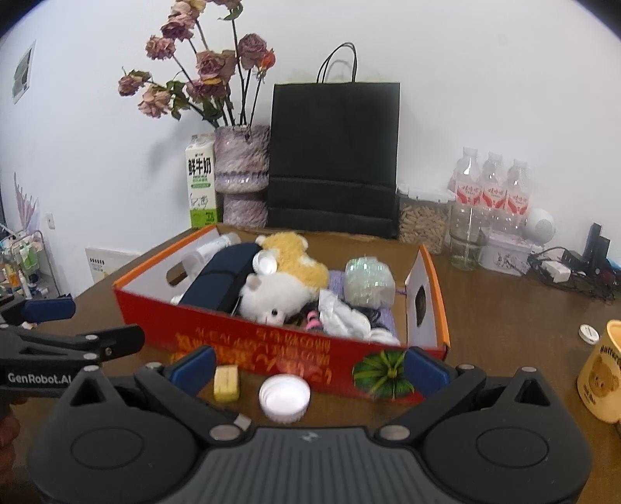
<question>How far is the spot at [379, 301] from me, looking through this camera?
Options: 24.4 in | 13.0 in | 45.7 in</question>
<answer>13.0 in</answer>
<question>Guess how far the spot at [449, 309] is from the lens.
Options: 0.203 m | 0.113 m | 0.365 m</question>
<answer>0.365 m</answer>
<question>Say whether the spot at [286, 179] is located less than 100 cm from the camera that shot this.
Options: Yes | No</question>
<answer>Yes</answer>
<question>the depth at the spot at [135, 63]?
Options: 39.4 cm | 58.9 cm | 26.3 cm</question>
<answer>58.9 cm</answer>
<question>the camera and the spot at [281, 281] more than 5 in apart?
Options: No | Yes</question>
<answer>Yes</answer>
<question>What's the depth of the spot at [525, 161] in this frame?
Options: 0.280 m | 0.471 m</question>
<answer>0.471 m</answer>
